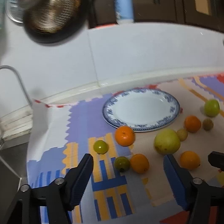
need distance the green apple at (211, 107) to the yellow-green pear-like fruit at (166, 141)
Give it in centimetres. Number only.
18.3

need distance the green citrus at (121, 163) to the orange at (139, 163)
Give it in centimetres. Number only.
3.0

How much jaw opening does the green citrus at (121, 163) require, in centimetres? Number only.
2.8

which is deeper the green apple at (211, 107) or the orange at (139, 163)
green apple

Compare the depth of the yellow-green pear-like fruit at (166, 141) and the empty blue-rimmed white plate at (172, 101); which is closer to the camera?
yellow-green pear-like fruit

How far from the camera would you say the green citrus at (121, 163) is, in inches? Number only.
8.4

